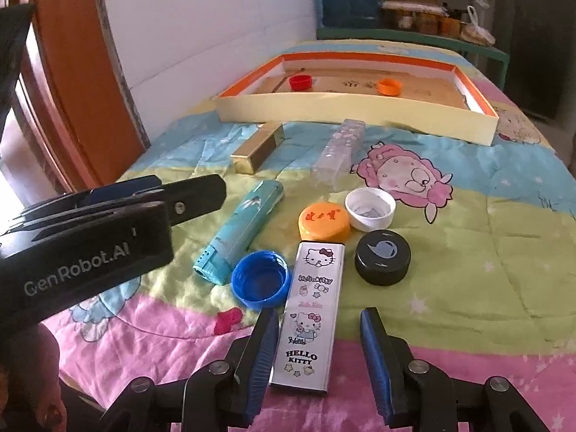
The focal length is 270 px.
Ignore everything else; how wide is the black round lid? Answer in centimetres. I'd put it at 3.0 centimetres.
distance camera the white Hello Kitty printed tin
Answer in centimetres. It's 11.9 centimetres away.
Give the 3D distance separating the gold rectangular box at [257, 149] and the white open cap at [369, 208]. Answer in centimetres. 10.7 centimetres or so.
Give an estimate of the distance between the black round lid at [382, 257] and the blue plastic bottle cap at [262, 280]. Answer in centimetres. roughly 6.4 centimetres
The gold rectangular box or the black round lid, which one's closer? The black round lid is closer to the camera.
